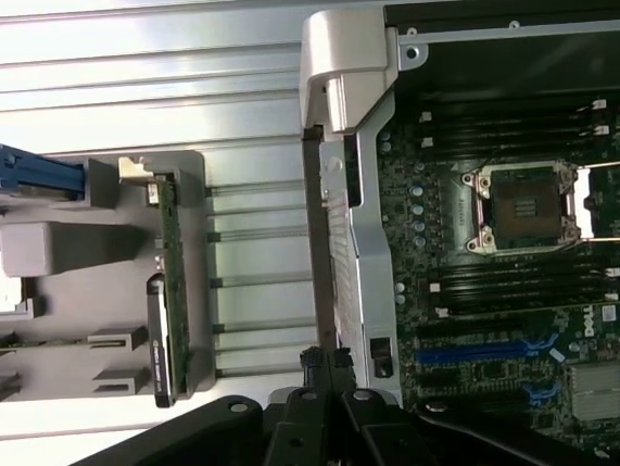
Question: Depth to point [227, 296], please. A rough figure will do.
Answer: Approx. 369 millimeters

Question: Based on this photo, what's the distance between the gpu at [164, 294] and point [526, 337]? A rough figure will do.
Answer: Approx. 293 millimeters

Question: please estimate depth for point [43, 176]
A rough figure will do.
Answer: Approx. 269 millimeters

Question: Which of the gpu at [164, 294] and point [557, 416] is at the front, depth-wise?
Answer: The gpu at [164, 294]

Question: What distance separates point [526, 337] from the camera? A rough figure will do.
Answer: Approx. 360 millimeters

Question: What's the length of the vector from point [557, 416] to point [522, 241]? A rough figure will do.
Answer: Approx. 153 millimeters

Question: the depth at point [567, 188]? A rough figure will do.
Answer: Approx. 356 millimeters

